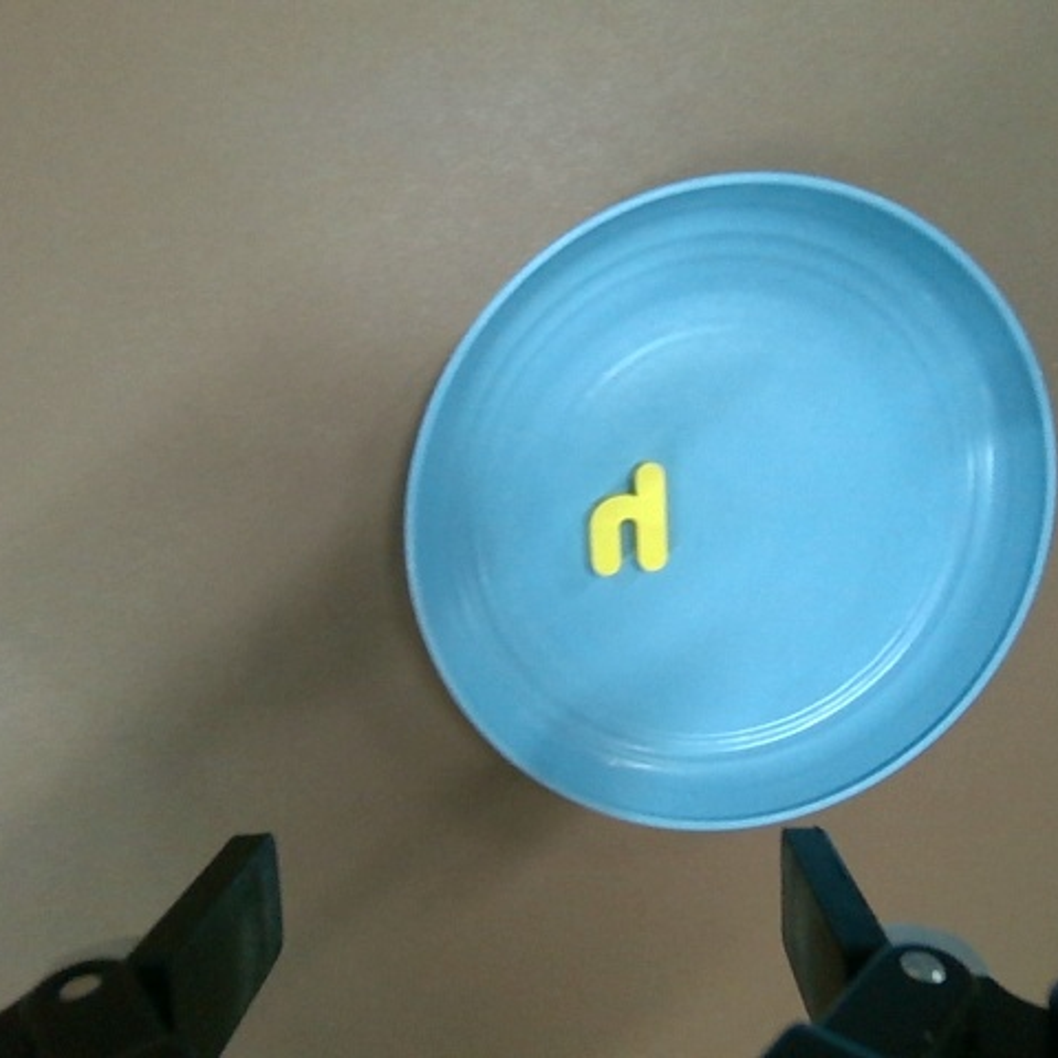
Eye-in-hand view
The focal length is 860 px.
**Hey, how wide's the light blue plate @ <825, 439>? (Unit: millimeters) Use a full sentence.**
The width of the light blue plate @ <825, 439> is 195 mm.

